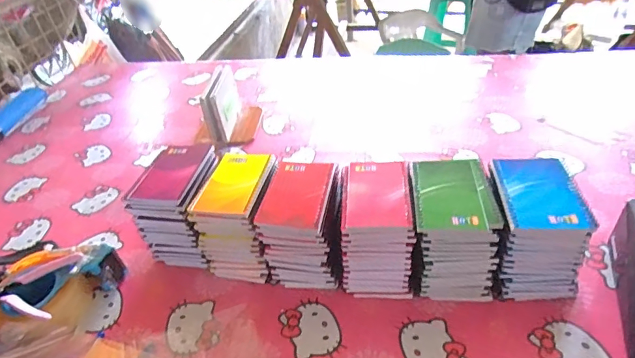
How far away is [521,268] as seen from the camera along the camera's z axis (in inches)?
21.46

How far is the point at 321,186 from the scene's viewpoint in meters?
0.582

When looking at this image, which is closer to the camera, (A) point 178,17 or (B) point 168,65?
(B) point 168,65

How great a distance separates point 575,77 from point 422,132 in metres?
0.454

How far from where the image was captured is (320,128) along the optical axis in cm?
95.5

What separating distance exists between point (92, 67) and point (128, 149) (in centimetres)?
56.6

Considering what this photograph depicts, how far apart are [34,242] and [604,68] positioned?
1.304 meters

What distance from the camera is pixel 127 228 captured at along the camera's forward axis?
2.488 ft

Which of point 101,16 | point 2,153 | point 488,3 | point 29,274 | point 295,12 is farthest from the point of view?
point 295,12

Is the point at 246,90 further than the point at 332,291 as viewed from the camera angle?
Yes

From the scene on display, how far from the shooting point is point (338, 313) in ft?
1.909

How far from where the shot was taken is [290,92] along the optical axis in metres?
1.125

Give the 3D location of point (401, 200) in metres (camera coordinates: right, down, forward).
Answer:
(0.108, 0.027, 0.548)

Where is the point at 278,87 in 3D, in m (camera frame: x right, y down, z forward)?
(-0.104, -0.246, 1.147)

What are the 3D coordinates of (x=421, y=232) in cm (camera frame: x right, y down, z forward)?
(12.5, 6.4, 51.2)

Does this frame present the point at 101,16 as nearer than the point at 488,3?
Yes

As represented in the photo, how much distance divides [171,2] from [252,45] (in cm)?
84.0

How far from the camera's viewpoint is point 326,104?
1.061 meters

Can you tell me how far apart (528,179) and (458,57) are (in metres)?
0.766

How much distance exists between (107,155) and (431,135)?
0.708 metres

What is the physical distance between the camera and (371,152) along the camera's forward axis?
0.863 meters

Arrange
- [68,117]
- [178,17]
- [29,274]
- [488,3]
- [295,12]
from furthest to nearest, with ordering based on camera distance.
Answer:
[295,12] > [178,17] > [488,3] > [68,117] > [29,274]

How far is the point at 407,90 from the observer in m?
1.082
